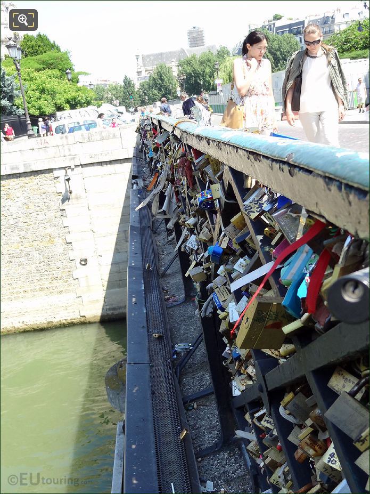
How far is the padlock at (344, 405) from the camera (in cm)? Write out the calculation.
Endpoints: (368, 377), (330, 422)
Physical size ≈ 12.7 cm
Apparent size = √((368 - 330)² + (422 - 377)²) = 59 px
Focal length ≈ 560 px
Depth = focal length · physical size / apparent size = 560 · 12.7 / 59 = 120.5 cm
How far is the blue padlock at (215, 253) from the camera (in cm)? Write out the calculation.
Endpoints: (216, 243), (216, 264)
Physical size ≈ 9.3 cm
Apparent size = 264 - 243 = 21 px
Depth = focal length · physical size / apparent size = 560 · 9.3 / 21 = 248.0 cm
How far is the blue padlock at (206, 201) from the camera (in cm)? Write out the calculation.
Endpoints: (203, 190), (207, 210)
Physical size ≈ 10.6 cm
Apparent size = √((207 - 203)² + (210 - 190)²) = 20 px
Depth = focal length · physical size / apparent size = 560 · 10.6 / 20 = 296.8 cm
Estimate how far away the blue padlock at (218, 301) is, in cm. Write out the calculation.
Endpoints: (213, 292), (222, 311)
Physical size ≈ 10.2 cm
Apparent size = √((222 - 213)² + (311 - 292)²) = 21 px
Depth = focal length · physical size / apparent size = 560 · 10.2 / 21 = 272.0 cm
